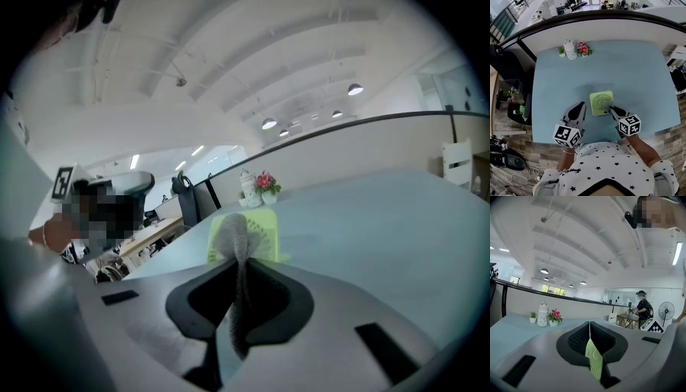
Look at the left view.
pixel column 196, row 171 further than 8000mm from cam nope
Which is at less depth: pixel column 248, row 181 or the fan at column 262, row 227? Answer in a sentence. In this photo, of pixel column 248, row 181 and the fan at column 262, row 227, the one closer to the camera is the fan at column 262, row 227.
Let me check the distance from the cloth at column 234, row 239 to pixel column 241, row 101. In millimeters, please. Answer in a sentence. As the crow flies, the cloth at column 234, row 239 to pixel column 241, row 101 is 4739mm.
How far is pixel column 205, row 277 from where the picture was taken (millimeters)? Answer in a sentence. Along the camera's viewing axis, pixel column 205, row 277 is 66mm out.
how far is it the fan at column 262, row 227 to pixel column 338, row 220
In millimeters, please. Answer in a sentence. The real-world distance between the fan at column 262, row 227 and pixel column 338, row 220 is approximately 227mm.
